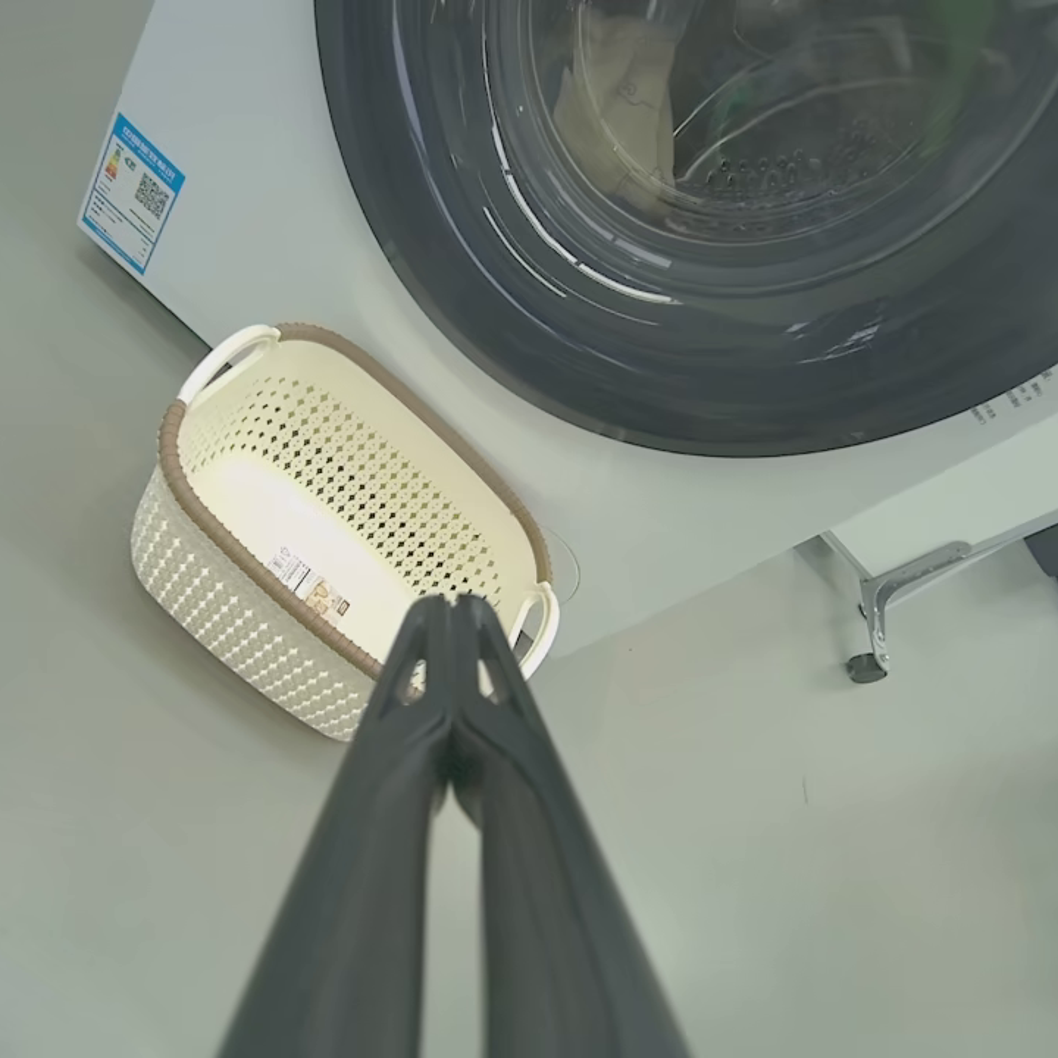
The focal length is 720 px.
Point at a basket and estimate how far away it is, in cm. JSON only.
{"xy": [329, 512], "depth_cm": 63.5}
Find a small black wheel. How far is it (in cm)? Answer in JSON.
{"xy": [866, 670], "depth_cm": 118.9}
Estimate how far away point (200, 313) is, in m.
0.603
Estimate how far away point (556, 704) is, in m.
0.710
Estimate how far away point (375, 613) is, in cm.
61.8
